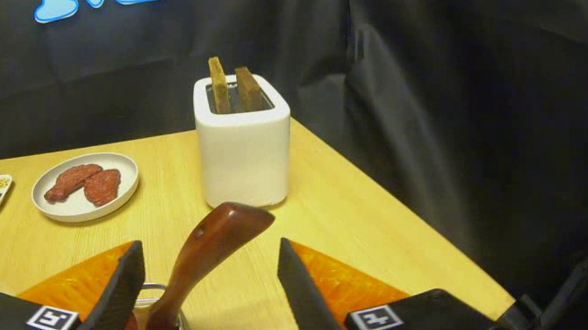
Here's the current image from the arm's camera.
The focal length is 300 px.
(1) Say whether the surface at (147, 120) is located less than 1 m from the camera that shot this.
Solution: yes
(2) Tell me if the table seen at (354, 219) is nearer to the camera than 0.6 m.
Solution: yes
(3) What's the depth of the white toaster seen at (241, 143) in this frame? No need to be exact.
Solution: 0.32 m
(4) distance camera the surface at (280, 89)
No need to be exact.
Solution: 0.83 m
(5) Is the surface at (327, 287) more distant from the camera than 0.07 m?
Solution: yes
